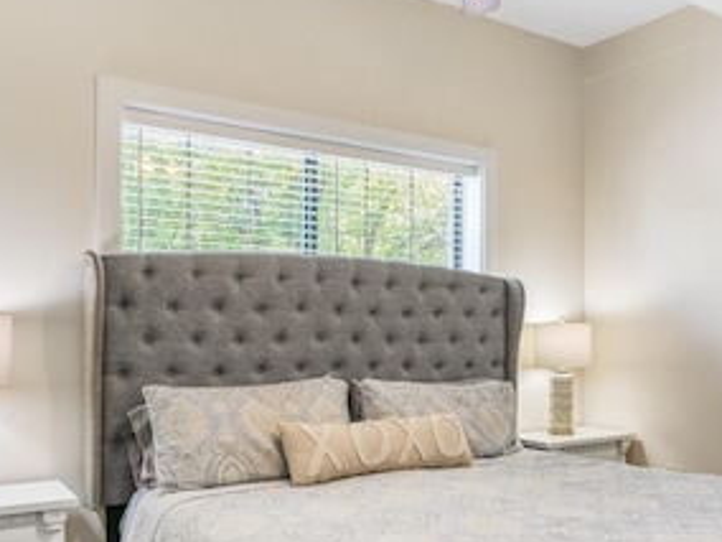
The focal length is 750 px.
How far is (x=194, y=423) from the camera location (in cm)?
267

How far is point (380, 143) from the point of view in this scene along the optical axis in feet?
12.4

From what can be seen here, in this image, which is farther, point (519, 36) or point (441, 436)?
point (519, 36)

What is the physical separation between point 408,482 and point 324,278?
113 cm

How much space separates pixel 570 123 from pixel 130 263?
2.80 metres

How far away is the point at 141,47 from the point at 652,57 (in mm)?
2720

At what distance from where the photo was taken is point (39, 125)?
304cm

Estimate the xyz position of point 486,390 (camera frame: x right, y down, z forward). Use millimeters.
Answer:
(592, 560, 3384)

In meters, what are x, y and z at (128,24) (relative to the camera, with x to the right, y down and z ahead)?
(-0.93, -0.98, 3.24)

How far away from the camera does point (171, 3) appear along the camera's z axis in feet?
10.9

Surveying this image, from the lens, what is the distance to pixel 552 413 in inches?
155

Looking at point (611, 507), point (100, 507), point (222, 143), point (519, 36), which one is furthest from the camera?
point (519, 36)

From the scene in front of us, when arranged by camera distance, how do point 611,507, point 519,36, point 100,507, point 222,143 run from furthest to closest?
1. point 519,36
2. point 222,143
3. point 100,507
4. point 611,507

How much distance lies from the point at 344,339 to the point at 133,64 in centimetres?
143

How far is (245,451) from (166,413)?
31 centimetres

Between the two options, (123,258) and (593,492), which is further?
(123,258)

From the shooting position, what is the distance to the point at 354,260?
3487 mm

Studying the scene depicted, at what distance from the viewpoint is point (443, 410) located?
313cm

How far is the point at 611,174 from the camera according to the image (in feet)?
14.4

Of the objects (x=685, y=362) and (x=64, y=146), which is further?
(x=685, y=362)

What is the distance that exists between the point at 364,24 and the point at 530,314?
5.87 ft

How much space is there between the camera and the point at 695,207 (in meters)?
3.90

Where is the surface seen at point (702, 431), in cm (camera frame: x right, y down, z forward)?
(182, 85, 375)
